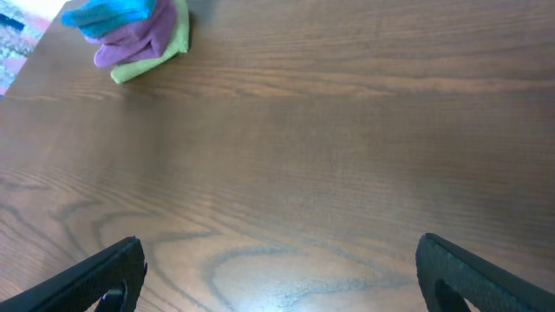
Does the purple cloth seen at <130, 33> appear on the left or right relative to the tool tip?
left
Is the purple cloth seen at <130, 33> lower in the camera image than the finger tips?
no
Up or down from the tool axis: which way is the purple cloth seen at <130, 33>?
up
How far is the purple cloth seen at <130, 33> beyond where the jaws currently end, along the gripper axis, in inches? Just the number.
15.0
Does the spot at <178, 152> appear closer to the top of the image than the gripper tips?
yes
